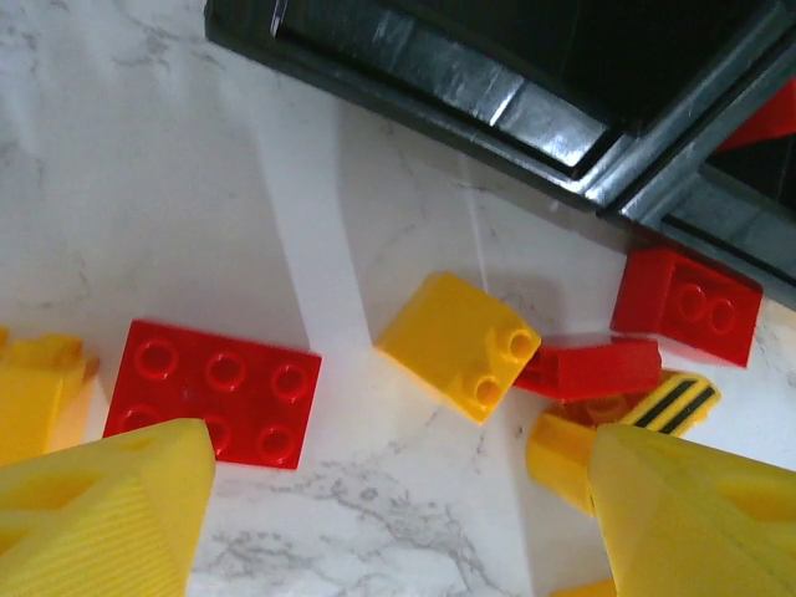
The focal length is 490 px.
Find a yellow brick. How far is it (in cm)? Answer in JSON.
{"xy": [47, 373], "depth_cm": 10.0}
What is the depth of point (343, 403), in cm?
15.3
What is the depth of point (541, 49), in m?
0.172
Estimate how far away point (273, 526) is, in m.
0.146
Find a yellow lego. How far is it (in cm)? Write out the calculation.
Pixel: (454, 335)
Opposite edges: (409, 302), (512, 380)
Apparent size = sqrt((512 - 409)**2 + (380 - 302)**2) = 129 px
Physical size ~ 3.9 cm
Distance from the camera = focal length * physical size / apparent size = 490 * 3.9 / 129 = 14.8 cm
